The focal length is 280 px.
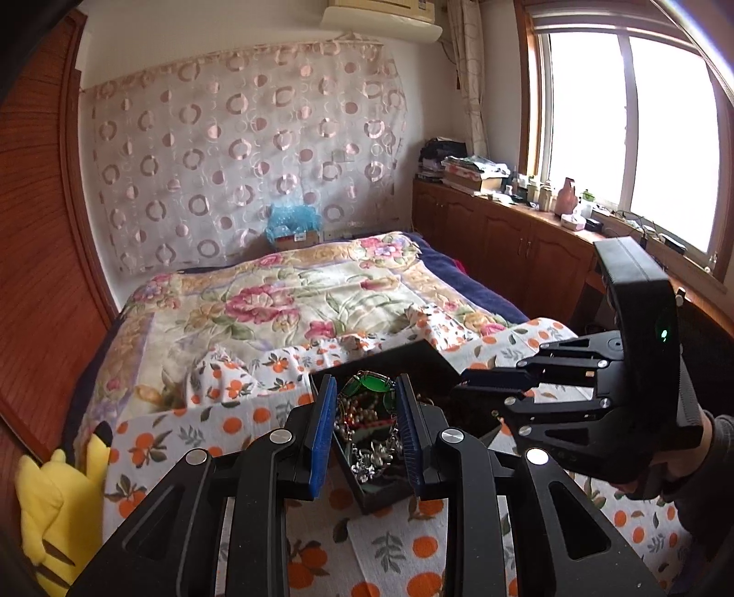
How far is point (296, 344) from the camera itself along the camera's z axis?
790 mm

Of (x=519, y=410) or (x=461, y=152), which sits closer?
(x=519, y=410)

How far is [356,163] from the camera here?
1.820 meters

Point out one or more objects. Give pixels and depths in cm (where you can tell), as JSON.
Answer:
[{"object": "yellow plush toy", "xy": [50, 505]}, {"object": "floral quilt", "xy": [293, 294], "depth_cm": 103.2}, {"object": "green-stone bracelet", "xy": [369, 383]}]

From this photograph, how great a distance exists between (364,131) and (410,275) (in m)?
1.268

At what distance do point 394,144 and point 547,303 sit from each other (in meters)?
1.518

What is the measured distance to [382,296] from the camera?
1.009 metres

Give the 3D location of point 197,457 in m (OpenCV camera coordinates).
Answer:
(-0.050, 0.043, 0.064)

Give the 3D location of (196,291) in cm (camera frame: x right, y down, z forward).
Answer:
(-73.1, -9.1, 105.3)

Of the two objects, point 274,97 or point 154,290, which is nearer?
point 154,290

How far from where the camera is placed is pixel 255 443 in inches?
2.91

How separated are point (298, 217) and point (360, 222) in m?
0.474

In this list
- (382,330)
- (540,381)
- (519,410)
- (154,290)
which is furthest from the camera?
(154,290)

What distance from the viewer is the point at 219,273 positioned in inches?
46.10

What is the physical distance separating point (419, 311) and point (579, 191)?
1281mm

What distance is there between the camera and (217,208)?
63.44 inches

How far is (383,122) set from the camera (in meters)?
1.714

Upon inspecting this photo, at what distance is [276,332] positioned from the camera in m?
0.833
